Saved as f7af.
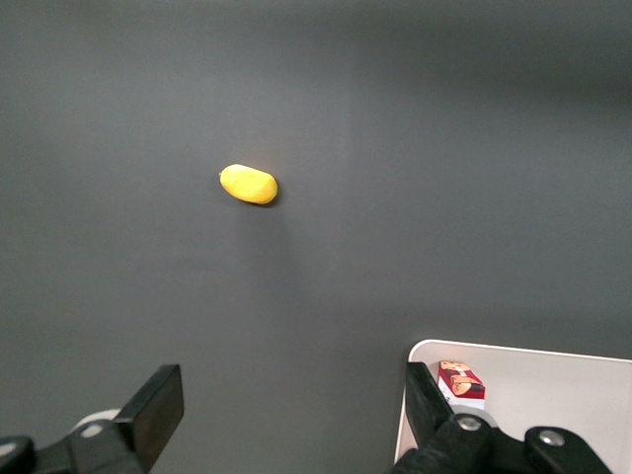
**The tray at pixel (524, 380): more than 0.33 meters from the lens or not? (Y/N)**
Y.

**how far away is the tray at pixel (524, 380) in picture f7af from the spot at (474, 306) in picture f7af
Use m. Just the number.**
0.147

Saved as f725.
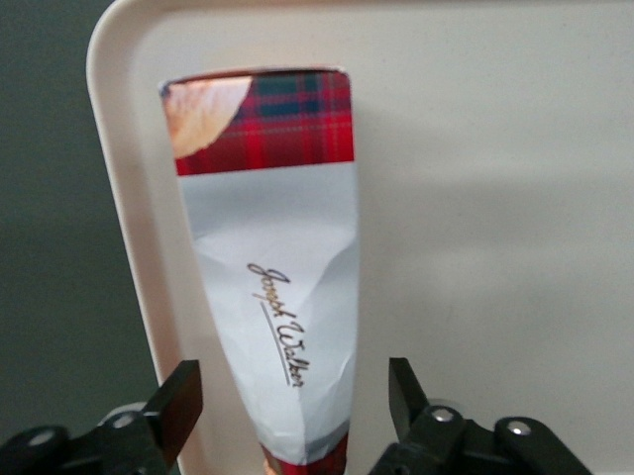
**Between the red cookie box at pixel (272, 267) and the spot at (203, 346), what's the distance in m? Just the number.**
0.101

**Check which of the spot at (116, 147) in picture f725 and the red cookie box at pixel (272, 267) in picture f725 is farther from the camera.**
spot at (116, 147) in picture f725

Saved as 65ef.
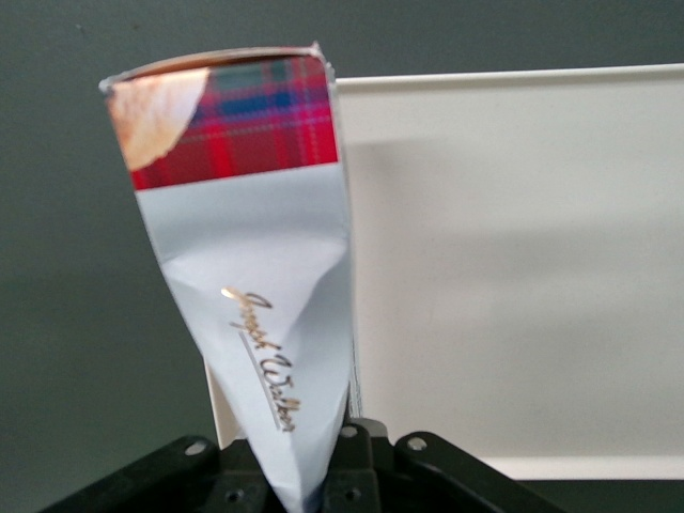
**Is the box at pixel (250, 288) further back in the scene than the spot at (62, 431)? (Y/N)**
N.

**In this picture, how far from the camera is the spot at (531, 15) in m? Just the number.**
0.211

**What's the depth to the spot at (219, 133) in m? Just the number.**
0.069

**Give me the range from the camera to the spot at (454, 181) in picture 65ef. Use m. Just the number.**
0.239

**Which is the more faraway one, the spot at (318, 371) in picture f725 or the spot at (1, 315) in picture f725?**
spot at (1, 315) in picture f725

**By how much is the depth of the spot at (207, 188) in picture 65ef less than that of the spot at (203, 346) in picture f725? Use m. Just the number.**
0.115

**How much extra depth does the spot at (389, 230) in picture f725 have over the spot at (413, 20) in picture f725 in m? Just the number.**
0.029

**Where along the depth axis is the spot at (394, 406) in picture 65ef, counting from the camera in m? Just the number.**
0.286

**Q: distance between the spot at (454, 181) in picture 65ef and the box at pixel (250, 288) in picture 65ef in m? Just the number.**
0.190

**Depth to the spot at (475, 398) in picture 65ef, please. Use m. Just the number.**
0.284

